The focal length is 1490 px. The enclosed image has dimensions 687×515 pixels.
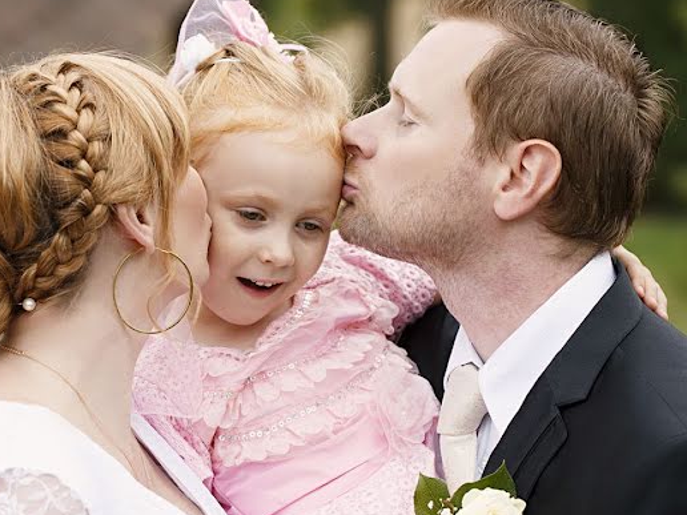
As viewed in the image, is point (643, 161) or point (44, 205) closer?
point (44, 205)

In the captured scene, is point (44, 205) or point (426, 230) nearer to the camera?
point (44, 205)

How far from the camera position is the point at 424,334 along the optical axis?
335 centimetres

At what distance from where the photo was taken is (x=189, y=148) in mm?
2610

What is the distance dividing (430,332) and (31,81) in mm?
1257

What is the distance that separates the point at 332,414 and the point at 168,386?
0.33m

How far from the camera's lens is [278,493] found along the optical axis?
290 centimetres

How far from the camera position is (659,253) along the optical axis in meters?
17.3

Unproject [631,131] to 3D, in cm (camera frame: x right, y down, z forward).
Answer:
(56, -25, 293)

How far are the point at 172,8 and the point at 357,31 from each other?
59.5 ft

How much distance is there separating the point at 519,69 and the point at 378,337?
0.64 metres

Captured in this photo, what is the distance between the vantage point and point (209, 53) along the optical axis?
308 centimetres

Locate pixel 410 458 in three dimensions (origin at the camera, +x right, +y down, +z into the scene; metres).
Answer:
(0.13, 0.40, 2.95)

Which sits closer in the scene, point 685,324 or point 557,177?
point 557,177

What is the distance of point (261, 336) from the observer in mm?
3094

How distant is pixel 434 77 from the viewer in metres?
3.02

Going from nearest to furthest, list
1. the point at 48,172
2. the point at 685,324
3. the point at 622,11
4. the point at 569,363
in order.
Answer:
the point at 48,172 → the point at 569,363 → the point at 685,324 → the point at 622,11

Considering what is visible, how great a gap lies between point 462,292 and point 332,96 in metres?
0.49

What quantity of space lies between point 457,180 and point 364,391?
0.46 meters

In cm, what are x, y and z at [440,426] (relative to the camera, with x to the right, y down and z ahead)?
(19, 33, 287)

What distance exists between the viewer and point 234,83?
2980 mm

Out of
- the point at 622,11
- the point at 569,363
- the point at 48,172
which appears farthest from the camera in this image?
the point at 622,11

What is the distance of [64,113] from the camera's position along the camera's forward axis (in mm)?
2323
